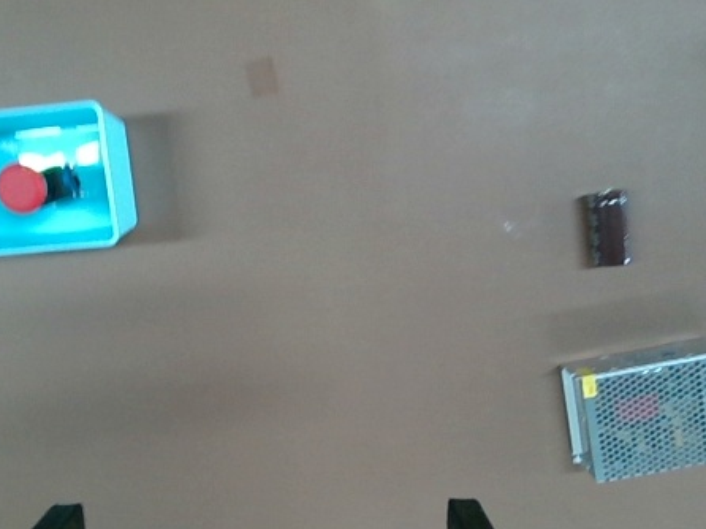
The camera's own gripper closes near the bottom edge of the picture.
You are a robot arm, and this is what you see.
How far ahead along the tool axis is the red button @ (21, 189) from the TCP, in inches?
12.3 in forward.

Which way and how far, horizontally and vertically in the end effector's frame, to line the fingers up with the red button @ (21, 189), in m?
Move the gripper 0.210 m to the left and 0.108 m up.

